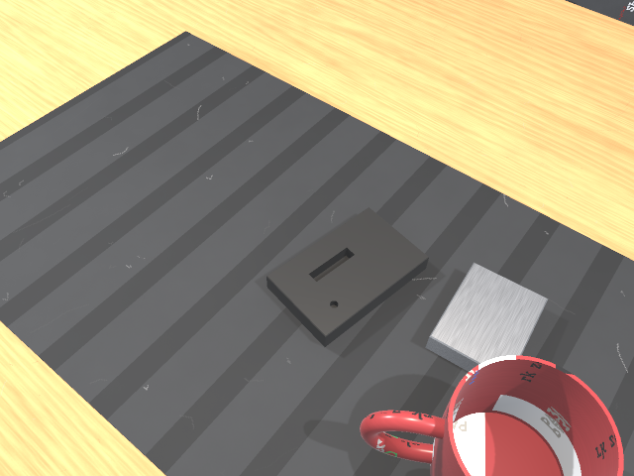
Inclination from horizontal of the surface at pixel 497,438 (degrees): 0
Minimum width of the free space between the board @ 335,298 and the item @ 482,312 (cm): 3
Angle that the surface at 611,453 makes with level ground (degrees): 90
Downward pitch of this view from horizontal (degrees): 52
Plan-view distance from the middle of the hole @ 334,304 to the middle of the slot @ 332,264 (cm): 3
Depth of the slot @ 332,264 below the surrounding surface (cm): 1
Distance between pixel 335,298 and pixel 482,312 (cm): 9
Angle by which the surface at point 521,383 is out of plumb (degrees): 1
